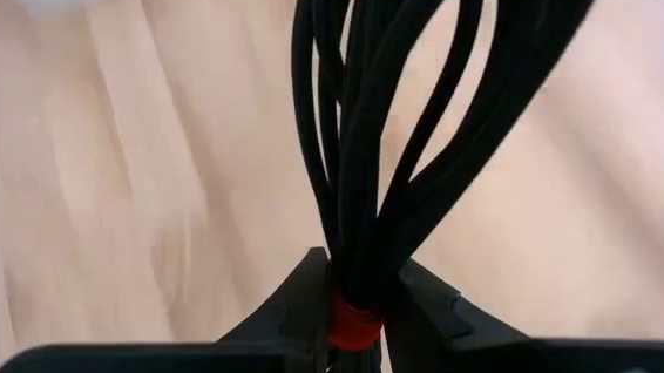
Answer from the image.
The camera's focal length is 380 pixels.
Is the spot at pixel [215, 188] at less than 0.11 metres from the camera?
no

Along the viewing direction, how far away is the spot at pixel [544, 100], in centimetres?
Somewhere near 29.1 centimetres.

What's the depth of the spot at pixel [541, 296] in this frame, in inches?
Maybe 9.6 inches.

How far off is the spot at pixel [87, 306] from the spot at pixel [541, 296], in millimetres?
That's roughly 288 millimetres.

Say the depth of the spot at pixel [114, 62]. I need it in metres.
I'd estimate 0.293 metres.

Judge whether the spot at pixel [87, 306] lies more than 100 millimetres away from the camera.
yes

